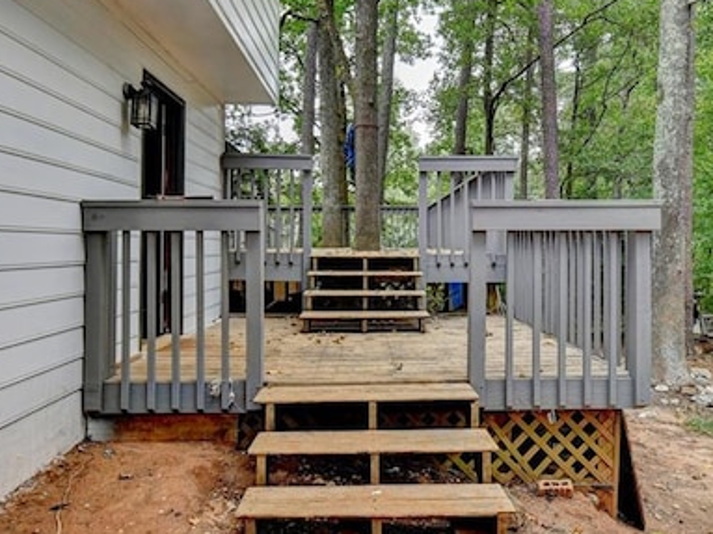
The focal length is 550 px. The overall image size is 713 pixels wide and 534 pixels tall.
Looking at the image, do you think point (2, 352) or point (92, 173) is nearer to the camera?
point (2, 352)

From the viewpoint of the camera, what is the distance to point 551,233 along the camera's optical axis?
3.27m

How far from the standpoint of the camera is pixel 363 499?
2.46m

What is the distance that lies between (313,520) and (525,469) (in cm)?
154

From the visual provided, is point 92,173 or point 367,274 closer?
point 92,173

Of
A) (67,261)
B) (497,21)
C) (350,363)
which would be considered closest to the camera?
(67,261)

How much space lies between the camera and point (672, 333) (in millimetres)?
7172

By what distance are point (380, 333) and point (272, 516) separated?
2.99 meters

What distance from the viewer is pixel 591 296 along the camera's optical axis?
3327 mm

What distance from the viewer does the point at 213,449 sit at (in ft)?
10.5

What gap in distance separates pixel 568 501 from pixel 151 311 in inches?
107

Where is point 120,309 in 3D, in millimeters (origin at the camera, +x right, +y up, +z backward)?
(-1609, -287, -3738)

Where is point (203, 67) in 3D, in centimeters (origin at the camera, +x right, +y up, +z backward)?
(-146, 191, -519)

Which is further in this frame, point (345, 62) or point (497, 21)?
point (497, 21)

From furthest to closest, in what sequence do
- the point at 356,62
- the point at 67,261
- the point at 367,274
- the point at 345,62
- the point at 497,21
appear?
1. the point at 497,21
2. the point at 345,62
3. the point at 356,62
4. the point at 367,274
5. the point at 67,261

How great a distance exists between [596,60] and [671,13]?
346 inches

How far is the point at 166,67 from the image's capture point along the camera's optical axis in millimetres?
4741

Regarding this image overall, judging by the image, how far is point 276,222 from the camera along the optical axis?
243 inches

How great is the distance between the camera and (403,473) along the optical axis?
309cm

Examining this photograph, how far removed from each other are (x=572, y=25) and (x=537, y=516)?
14.0m

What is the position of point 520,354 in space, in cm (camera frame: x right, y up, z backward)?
(118, -63, -396)

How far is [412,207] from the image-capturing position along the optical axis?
29.2ft

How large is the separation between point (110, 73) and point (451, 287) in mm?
5648
